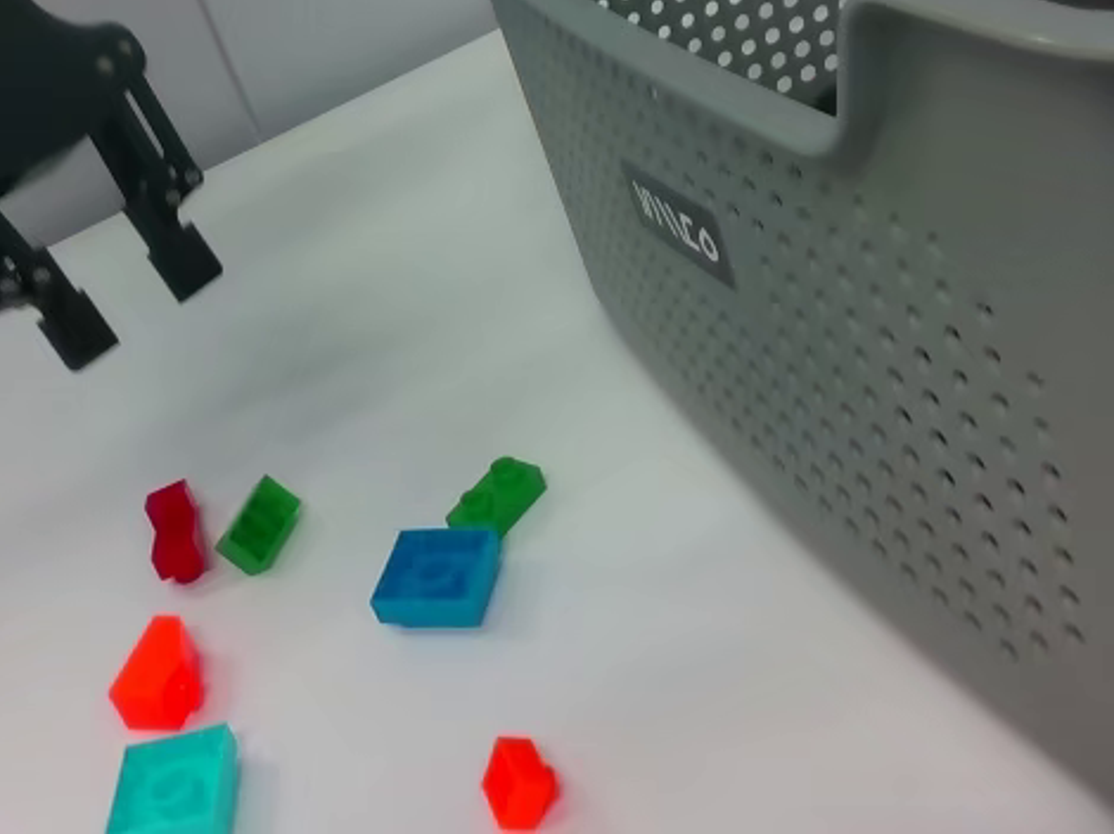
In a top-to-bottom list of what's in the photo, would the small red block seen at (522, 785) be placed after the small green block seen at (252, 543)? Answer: yes
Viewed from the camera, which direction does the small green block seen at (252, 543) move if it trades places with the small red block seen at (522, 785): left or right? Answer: right
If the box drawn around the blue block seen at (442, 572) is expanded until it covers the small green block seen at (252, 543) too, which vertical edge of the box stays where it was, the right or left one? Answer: right
